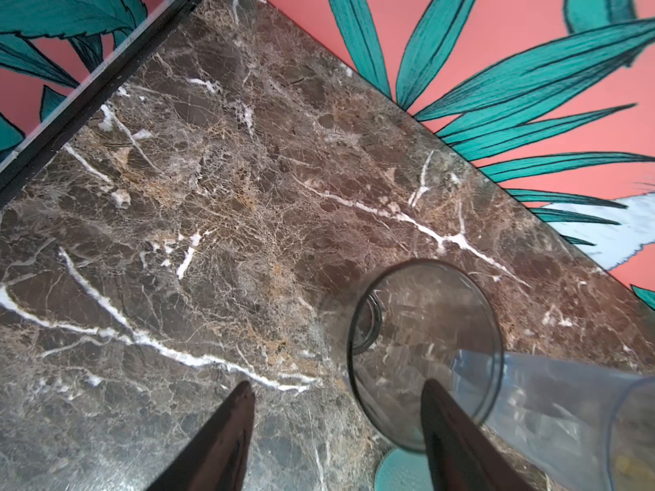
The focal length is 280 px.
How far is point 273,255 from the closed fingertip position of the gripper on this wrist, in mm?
177

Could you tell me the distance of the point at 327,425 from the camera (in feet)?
0.823

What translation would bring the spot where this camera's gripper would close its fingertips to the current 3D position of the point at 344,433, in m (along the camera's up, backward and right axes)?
(-0.109, -0.157, 0.013)

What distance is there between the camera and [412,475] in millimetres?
261

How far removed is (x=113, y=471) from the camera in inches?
8.46

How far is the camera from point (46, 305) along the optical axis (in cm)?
21.9

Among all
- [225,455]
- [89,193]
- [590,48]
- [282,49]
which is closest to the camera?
[225,455]

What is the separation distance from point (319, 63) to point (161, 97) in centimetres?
16.1

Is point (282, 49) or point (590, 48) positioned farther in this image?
point (282, 49)

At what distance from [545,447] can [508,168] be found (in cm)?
25.5

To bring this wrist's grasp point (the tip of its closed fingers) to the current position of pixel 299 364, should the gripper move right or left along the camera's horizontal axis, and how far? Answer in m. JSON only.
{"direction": "left", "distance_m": 0.027}

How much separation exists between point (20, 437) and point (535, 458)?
363 millimetres

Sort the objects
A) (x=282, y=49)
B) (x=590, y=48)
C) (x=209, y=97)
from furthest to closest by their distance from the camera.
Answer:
(x=282, y=49) → (x=209, y=97) → (x=590, y=48)

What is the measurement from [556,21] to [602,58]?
0.141ft

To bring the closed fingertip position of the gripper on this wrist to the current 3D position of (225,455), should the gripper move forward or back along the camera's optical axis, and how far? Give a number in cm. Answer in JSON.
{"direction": "back", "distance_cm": 2.1}

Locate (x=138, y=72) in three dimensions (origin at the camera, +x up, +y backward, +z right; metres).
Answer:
(0.149, -0.254, -0.173)

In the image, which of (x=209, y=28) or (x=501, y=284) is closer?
(x=209, y=28)

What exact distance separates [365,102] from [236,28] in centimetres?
15.1

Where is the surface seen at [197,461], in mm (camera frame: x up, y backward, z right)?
(-46, -64, -29)

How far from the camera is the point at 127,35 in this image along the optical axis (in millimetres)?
300

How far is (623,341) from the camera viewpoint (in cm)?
33.5

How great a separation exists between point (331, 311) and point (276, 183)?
0.414ft

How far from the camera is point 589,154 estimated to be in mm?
253

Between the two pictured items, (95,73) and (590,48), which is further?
(95,73)

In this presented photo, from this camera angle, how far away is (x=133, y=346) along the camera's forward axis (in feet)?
0.746

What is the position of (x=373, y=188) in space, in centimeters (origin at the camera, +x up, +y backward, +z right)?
(5.7, -29.0, 4.9)

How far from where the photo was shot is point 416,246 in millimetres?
292
